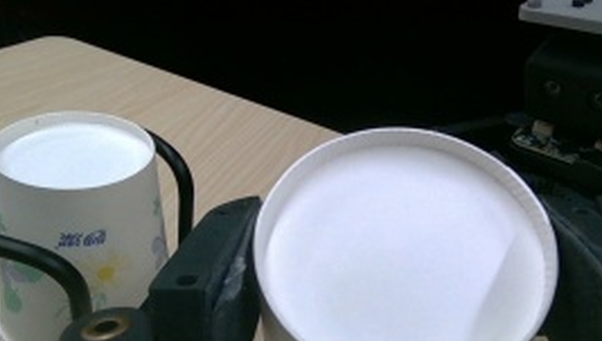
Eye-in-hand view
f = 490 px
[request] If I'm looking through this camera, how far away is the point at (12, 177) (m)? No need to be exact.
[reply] Roughly 0.17 meters.
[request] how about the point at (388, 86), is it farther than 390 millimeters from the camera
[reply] yes
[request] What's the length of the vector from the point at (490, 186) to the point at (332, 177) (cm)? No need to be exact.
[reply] Estimated: 3 centimeters.
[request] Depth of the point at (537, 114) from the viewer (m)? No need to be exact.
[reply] Estimated at 0.19 meters.
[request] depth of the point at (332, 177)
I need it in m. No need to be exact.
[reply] About 0.09 meters.
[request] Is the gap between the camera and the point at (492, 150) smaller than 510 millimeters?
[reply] yes
